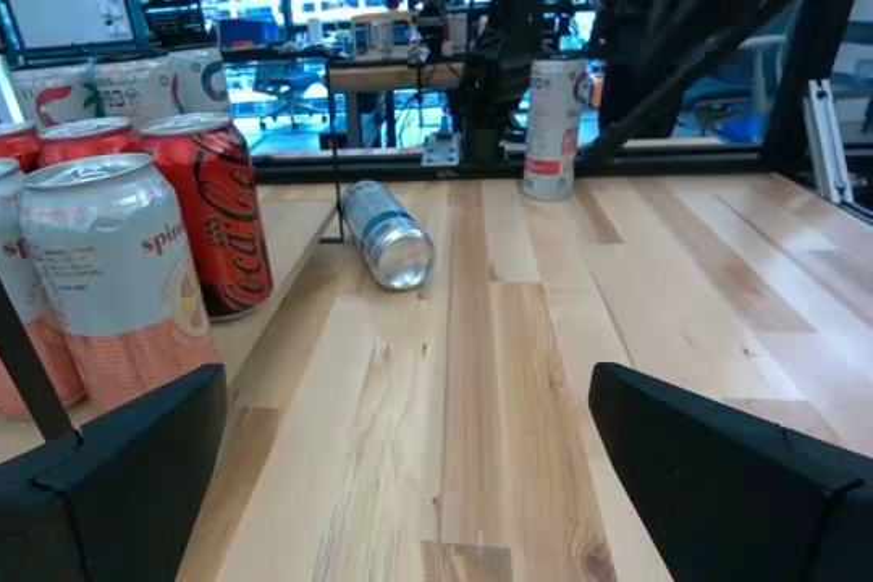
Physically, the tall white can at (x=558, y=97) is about 0.158 meters in length.
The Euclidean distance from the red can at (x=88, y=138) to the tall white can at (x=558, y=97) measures 0.498 meters.
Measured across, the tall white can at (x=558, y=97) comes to 0.055 meters.
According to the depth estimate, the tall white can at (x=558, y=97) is 0.589 meters from the camera.
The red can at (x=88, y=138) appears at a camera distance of 0.296 meters.
